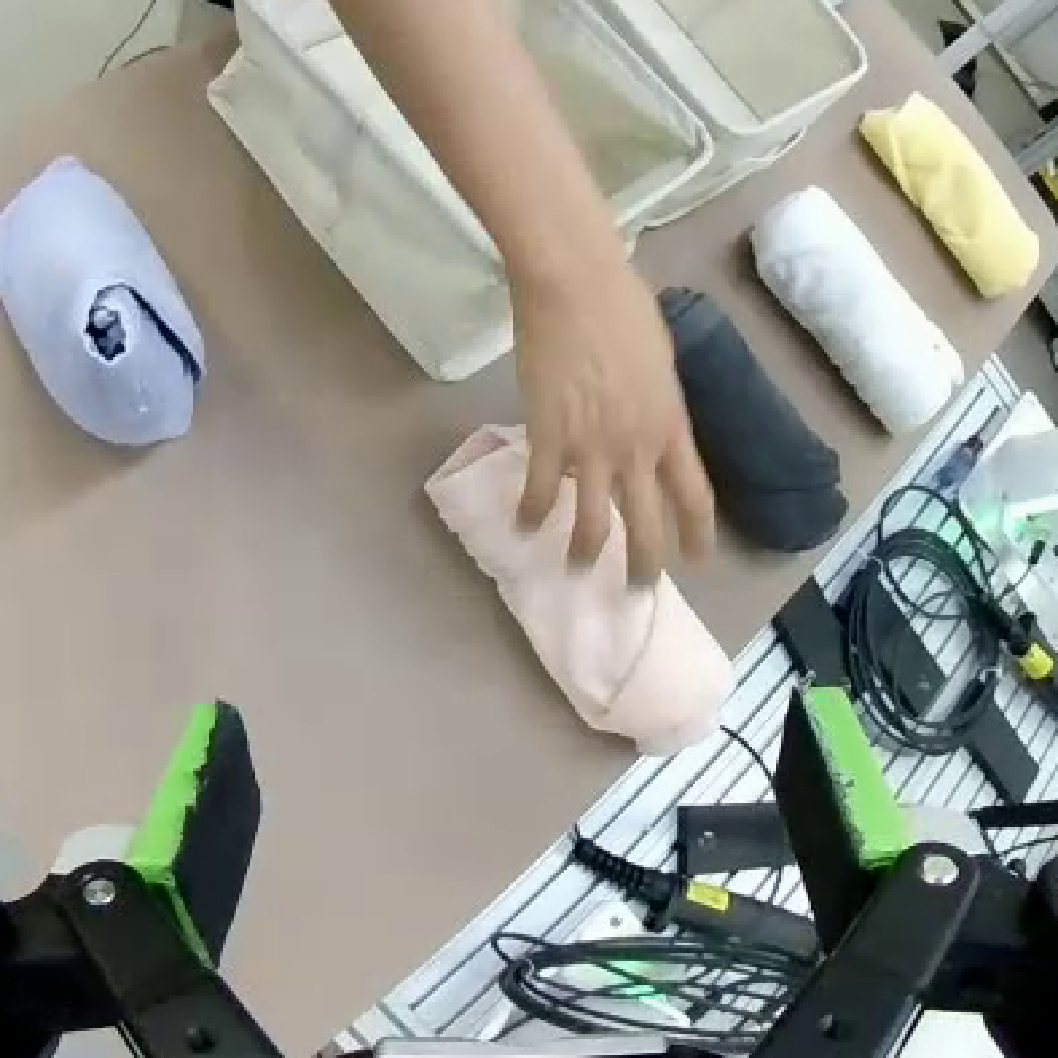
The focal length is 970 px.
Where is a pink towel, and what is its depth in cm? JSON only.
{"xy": [645, 675], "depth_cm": 58.2}
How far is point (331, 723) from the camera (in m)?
0.547
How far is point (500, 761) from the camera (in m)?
0.578
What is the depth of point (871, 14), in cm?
99.2
